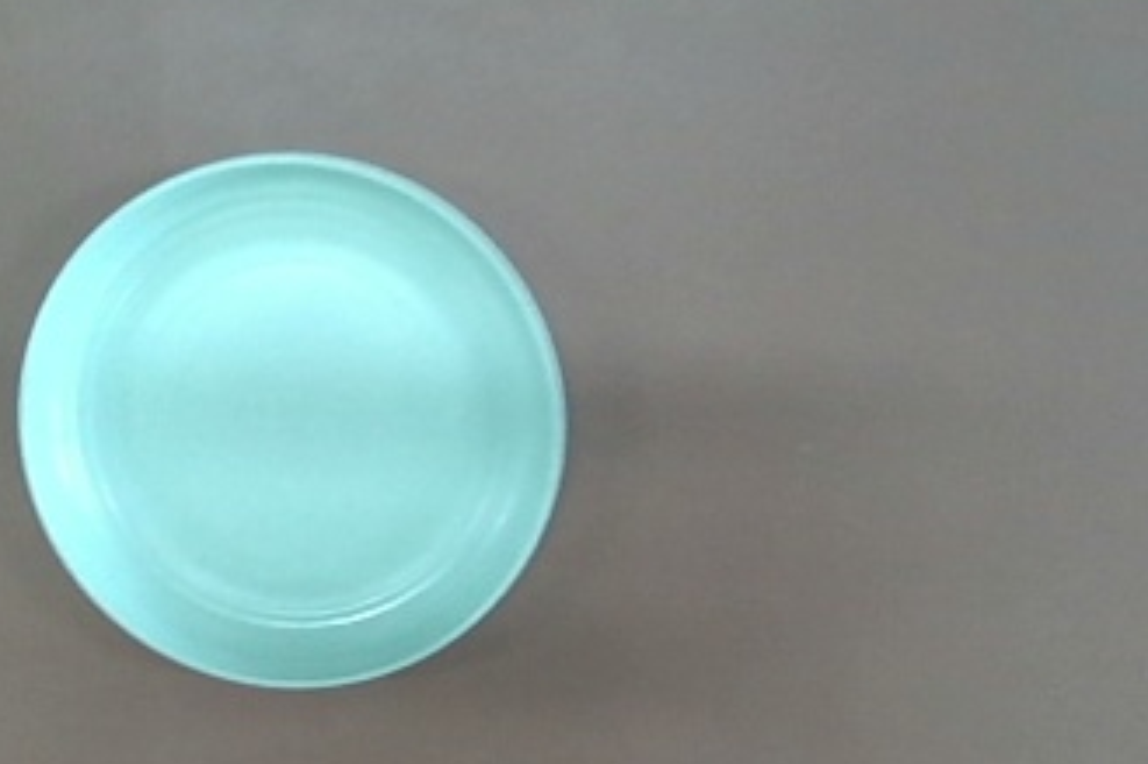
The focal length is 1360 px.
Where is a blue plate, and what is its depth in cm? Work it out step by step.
Pixel: (298, 395)
Edge pixels: (22, 420), (563, 420)
Apparent span = 563 - 22 = 541 px
Real span ~ 19.7 cm
Depth = focal length * real span / apparent span = 1360 * 19.7 / 541 = 49.5 cm
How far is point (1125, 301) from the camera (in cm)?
50.6
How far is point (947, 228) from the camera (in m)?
0.498
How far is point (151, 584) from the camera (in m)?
0.522
